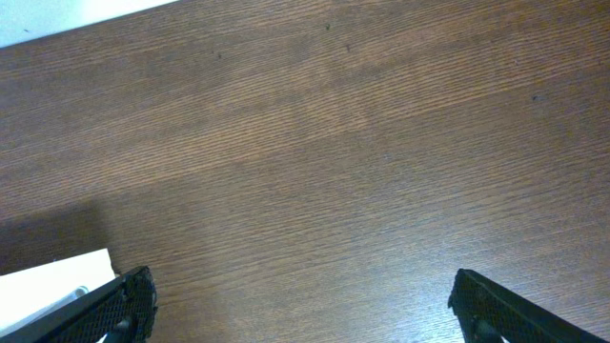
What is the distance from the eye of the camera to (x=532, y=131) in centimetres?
26.1

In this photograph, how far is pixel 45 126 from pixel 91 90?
0.052m

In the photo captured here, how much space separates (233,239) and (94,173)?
13.5 cm

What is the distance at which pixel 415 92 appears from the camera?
264 mm

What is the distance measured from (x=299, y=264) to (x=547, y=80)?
26.4cm

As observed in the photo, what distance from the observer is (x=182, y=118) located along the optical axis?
26.7 cm

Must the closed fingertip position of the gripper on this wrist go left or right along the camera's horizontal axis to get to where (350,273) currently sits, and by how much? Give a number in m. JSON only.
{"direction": "right", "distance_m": 0.041}

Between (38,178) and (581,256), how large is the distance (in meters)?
0.472

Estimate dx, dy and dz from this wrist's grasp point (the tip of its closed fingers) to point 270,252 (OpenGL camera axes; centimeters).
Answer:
(-2.7, -3.6, -16.9)

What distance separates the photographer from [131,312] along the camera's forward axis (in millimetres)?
82

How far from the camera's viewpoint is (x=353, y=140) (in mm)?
264

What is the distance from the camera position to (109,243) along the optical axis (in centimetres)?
26.7

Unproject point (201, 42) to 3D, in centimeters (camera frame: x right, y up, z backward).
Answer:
(-8.8, 11.1, -26.8)

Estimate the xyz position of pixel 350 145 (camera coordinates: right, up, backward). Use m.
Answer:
(0.041, 0.021, -0.264)

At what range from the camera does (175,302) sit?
265mm

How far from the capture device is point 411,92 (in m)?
0.264

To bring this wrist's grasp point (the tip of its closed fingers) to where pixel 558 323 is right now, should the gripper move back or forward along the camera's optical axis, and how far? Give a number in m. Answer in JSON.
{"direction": "back", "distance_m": 0.033}

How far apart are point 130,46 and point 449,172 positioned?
0.298 meters

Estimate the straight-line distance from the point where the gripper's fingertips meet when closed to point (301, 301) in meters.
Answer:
0.184

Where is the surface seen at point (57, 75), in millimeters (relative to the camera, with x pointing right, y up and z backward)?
(-216, 84, -271)

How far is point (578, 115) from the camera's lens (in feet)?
0.855

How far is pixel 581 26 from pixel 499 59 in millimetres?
74
